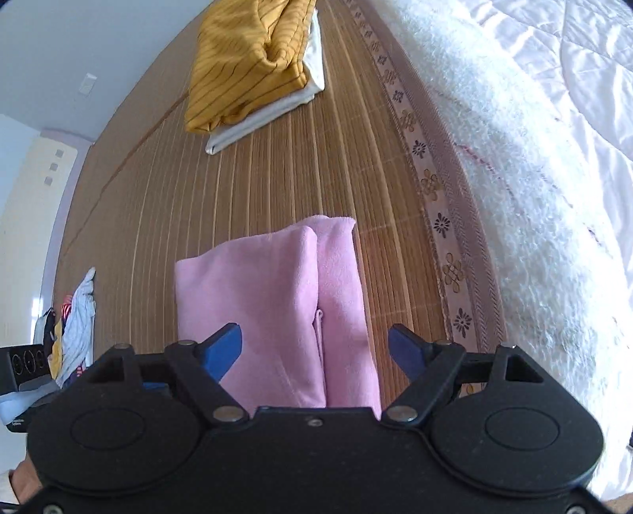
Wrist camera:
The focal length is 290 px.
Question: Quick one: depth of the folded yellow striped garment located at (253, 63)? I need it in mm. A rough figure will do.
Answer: 249 millimeters

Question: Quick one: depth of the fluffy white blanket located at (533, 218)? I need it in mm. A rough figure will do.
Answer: 154 millimeters

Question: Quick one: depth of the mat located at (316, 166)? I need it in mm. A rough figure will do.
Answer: 277 millimeters

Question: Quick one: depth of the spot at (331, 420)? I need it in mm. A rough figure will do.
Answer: 54 millimeters

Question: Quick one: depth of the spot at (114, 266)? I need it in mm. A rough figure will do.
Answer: 558 millimeters

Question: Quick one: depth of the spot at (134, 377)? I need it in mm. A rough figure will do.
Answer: 65 millimeters

